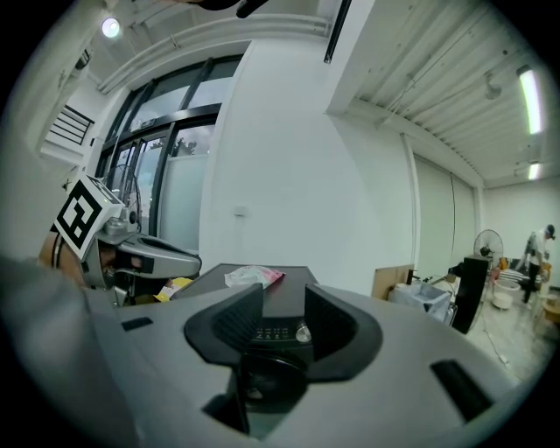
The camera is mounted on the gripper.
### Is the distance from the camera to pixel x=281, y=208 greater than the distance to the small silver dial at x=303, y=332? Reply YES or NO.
YES

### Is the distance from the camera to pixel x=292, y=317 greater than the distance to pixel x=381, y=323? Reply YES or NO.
YES

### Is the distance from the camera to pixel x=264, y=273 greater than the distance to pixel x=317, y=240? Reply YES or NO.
NO

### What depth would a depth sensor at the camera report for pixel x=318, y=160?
About 116cm.

